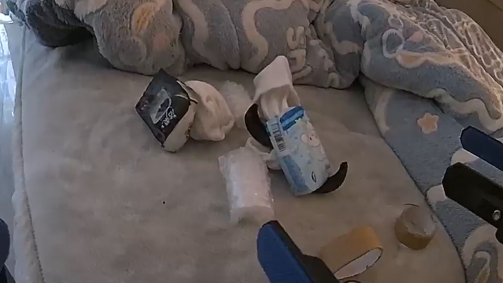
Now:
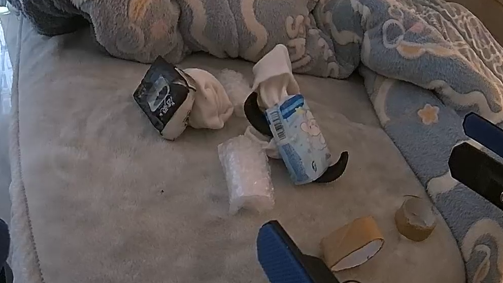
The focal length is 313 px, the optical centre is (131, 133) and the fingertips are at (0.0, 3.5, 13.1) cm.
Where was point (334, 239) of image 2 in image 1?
[333, 247]
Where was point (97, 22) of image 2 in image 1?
[100, 34]
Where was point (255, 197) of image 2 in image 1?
[255, 208]
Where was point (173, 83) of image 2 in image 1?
[175, 95]
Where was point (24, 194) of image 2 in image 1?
[27, 205]
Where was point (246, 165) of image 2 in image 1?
[246, 177]
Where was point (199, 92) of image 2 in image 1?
[200, 104]
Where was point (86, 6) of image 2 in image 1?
[89, 18]
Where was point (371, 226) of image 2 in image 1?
[370, 235]
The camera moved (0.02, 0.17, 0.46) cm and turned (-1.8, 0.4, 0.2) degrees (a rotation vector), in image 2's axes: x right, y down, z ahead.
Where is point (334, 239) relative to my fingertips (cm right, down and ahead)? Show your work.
Match in image 1: (333, 247)
Lens distortion: too large to triangulate
Depth by eye ≈ 17.1 cm
Right of the camera ≈ 13.8 cm
Down from the camera ≈ 7.2 cm
From the fingertips = (right, down, depth) − fingertips = (13.8, 7.2, 17.1) − (0.0, 3.5, 13.1) = (13.8, 3.7, 4.0) cm
Between the fingers? no
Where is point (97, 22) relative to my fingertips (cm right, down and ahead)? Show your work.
Match in image 1: (100, 34)
Lens distortion: small
Without the rotation = (100, 34) rotated by (1.8, -0.4, -0.2) degrees = (97, 23)
Disparity in y = 23 − 22 = 1 px, too small to triangulate
Depth by eye ≈ 33.1 cm
Right of the camera ≈ -3.8 cm
Down from the camera ≈ -12.4 cm
From the fingertips = (right, down, depth) − fingertips = (-3.8, -12.4, 33.1) − (0.0, 3.5, 13.1) = (-3.8, -15.9, 20.0) cm
Between the fingers? no
